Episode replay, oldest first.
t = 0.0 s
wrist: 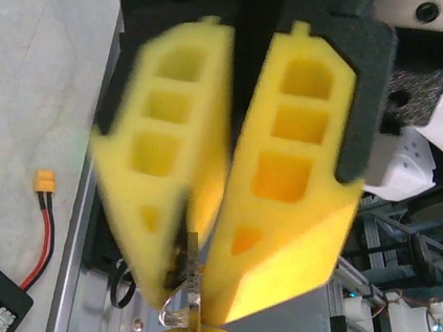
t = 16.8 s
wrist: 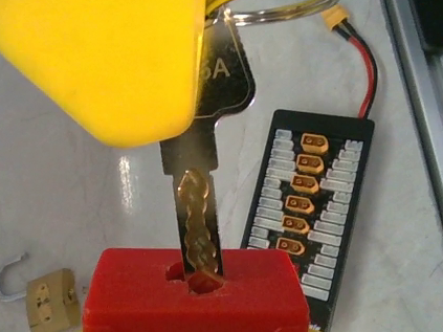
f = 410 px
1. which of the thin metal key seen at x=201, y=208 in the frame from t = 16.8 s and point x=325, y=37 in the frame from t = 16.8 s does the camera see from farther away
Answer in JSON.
{"value": "point x=325, y=37 in the frame from t = 16.8 s"}
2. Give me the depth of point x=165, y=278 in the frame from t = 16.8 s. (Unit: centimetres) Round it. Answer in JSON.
{"value_cm": 7}
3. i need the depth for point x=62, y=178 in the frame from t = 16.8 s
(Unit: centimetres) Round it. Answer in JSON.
{"value_cm": 36}
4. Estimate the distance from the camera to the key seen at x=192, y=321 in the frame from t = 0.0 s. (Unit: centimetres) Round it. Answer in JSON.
{"value_cm": 7}
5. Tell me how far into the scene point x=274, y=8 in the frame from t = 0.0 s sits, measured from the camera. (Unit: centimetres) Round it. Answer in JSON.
{"value_cm": 11}
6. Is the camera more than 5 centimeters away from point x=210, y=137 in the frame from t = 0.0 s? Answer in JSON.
{"value": true}
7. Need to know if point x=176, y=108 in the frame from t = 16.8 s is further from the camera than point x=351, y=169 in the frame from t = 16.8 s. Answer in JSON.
{"value": false}
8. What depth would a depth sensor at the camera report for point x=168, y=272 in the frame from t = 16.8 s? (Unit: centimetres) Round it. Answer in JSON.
{"value_cm": 7}
